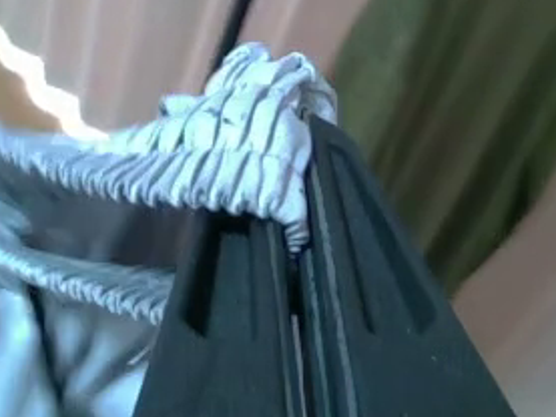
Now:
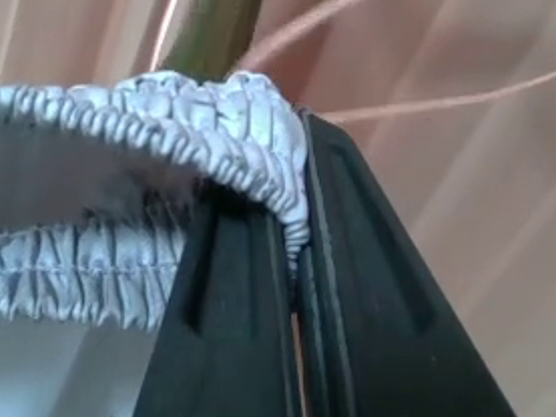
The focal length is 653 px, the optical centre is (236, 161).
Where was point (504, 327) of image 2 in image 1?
out of view
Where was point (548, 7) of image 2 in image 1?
out of view
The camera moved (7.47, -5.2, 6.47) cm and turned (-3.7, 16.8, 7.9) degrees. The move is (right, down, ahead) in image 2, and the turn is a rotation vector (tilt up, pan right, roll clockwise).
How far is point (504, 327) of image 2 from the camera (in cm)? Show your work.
Same point in image 1: out of view, so can't triangulate
Estimated depth ≈ 68.6 cm
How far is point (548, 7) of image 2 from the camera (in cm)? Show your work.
Same point in image 1: out of view, so can't triangulate
Estimated depth ≈ 53.9 cm
